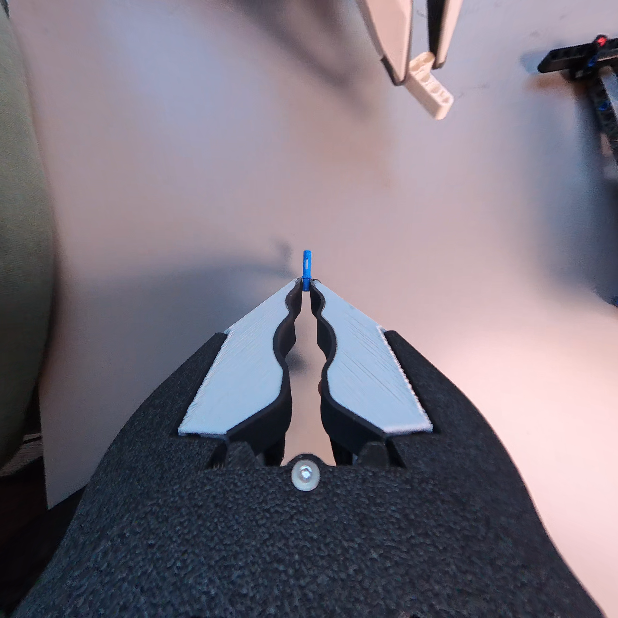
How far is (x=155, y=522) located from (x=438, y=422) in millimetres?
64

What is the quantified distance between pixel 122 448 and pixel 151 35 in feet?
0.790

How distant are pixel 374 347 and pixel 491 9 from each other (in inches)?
9.38

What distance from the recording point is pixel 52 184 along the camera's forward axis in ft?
0.545

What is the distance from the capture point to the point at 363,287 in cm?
16.6

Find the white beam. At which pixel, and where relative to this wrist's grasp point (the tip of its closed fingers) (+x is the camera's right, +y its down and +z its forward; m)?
(433, 90), offset (0.062, -0.095, -0.023)

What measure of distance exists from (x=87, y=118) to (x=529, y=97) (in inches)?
11.17

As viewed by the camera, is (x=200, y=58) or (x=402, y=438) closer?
(x=402, y=438)

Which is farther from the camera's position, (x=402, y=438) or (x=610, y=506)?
(x=610, y=506)

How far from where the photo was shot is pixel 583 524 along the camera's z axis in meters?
0.164

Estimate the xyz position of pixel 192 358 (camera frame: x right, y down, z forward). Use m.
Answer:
(-0.038, 0.016, 0.085)

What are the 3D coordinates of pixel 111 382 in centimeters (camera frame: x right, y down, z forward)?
(-12.6, 4.7, 16.5)

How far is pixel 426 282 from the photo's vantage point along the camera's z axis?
0.166 metres

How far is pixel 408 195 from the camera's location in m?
0.166

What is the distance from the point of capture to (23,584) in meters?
0.144

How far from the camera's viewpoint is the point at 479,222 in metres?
0.166

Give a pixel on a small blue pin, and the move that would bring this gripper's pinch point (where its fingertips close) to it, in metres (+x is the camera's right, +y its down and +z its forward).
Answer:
(306, 264), offset (-0.001, -0.011, -0.005)

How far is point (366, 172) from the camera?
0.545ft
